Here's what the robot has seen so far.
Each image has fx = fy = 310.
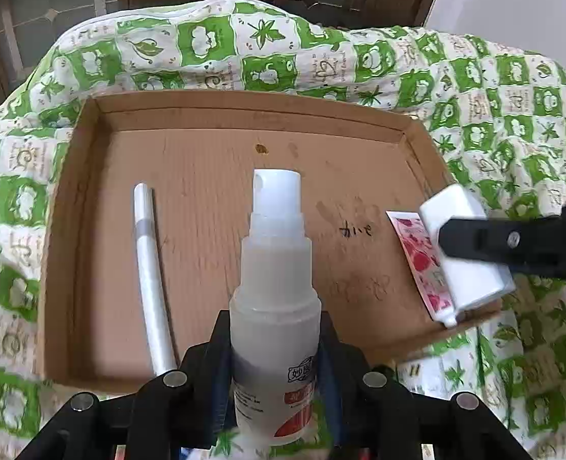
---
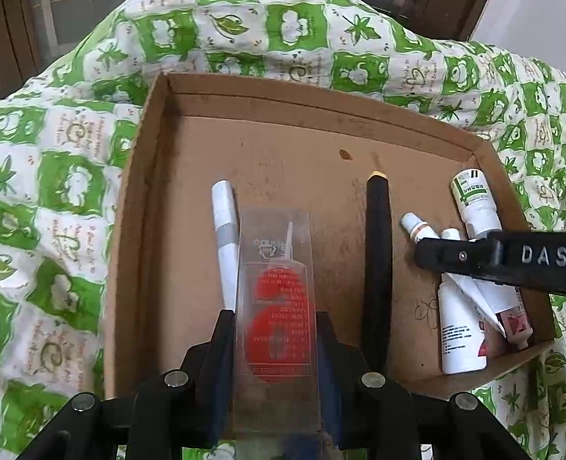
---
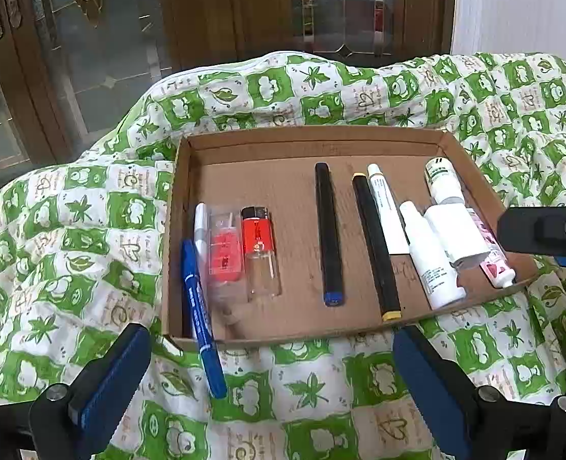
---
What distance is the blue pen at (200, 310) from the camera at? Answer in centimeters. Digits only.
18.0

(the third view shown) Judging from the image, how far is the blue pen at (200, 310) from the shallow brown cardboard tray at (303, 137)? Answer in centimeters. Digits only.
20.8

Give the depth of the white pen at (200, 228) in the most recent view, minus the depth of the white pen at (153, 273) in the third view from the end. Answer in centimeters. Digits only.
7.9

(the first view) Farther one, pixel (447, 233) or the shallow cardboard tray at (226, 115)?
shallow cardboard tray at (226, 115)

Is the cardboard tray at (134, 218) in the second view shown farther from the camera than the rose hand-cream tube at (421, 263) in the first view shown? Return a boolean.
false

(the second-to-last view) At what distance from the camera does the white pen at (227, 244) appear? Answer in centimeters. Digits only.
16.0

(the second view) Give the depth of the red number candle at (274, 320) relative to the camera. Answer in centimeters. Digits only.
10.9

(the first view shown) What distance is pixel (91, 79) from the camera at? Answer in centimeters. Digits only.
20.2

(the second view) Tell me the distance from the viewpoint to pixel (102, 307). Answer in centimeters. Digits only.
15.0

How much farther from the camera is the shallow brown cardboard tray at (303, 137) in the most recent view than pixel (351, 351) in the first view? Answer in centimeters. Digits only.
22.1

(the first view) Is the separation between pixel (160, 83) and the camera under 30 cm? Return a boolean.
true

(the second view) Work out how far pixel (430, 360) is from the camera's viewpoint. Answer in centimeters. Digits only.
16.9

